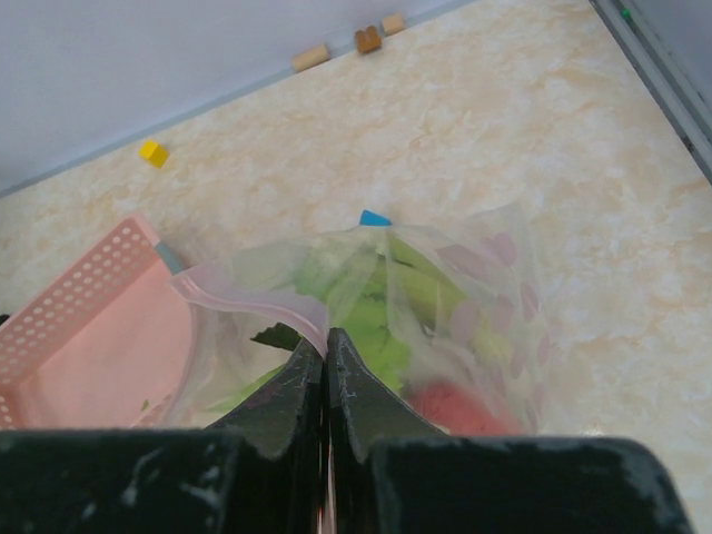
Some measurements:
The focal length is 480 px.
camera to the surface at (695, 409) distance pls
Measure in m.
0.391
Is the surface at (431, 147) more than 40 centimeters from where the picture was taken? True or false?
true
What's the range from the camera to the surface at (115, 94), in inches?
25.7
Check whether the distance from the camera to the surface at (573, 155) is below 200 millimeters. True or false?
false
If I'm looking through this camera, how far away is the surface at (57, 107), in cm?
65.1
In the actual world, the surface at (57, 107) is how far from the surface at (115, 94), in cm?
8.3
